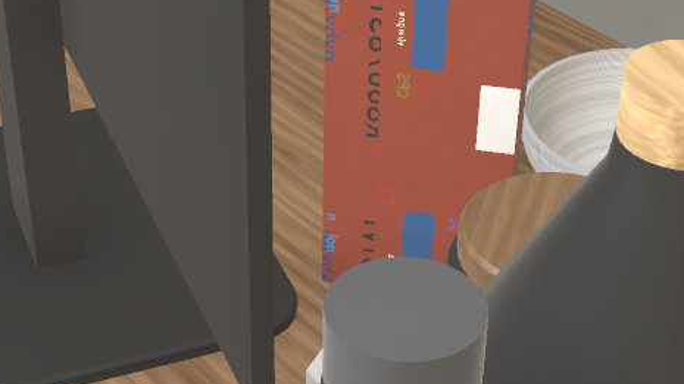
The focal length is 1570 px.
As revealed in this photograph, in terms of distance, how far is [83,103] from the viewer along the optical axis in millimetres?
920

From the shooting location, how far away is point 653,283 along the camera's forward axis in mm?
360

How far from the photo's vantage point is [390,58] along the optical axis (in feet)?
2.315

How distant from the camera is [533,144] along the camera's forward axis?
800 mm

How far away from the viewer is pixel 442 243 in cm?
75.8

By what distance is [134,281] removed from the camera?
770 millimetres

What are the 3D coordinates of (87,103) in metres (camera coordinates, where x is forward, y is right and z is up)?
(0.920, -0.150, 0.052)

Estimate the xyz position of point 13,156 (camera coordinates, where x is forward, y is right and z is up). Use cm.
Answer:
(76.9, -16.2, 1.8)

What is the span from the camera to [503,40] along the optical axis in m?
0.689

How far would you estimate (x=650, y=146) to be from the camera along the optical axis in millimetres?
352

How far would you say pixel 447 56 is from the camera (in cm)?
69.9

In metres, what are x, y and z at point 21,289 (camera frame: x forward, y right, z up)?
(0.763, -0.157, -0.048)
